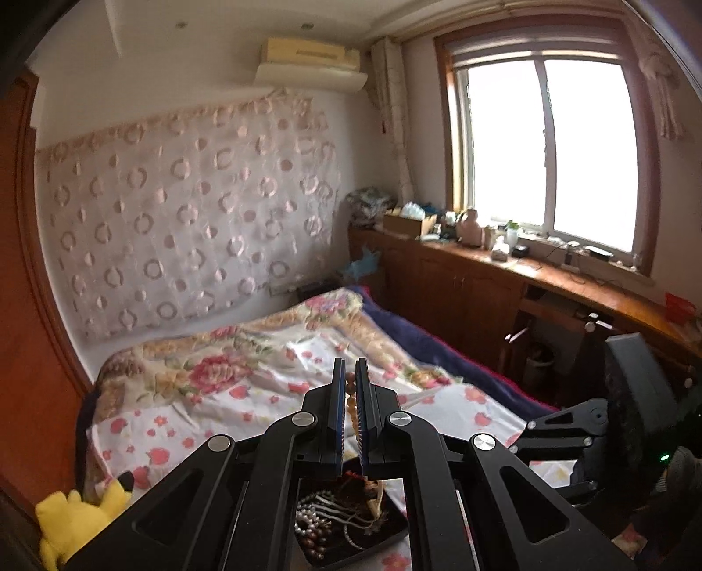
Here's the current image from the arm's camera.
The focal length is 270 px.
- camera depth of the cluttered wooden counter at x=571, y=281: 101.9 cm
- camera depth of the spot at pixel x=366, y=523: 25.2 cm
- camera depth of the spot at pixel x=492, y=410: 43.6 cm
- camera depth of the bed at x=272, y=378: 92.0 cm
- camera depth of the spot at pixel x=417, y=222: 170.4 cm
- camera depth of the spot at pixel x=351, y=124: 194.1 cm
